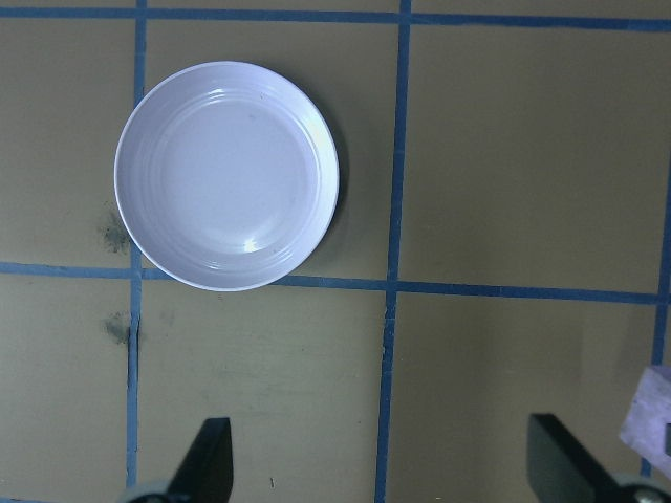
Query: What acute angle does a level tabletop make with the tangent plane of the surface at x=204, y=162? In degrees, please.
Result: 4
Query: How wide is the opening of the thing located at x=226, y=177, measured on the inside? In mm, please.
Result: 187
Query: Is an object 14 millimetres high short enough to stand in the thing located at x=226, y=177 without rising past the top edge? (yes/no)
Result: Yes.
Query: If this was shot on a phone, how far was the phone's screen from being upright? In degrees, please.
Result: 85
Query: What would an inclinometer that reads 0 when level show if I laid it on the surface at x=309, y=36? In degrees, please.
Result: 0
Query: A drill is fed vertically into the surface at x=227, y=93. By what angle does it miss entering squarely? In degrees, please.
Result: 25
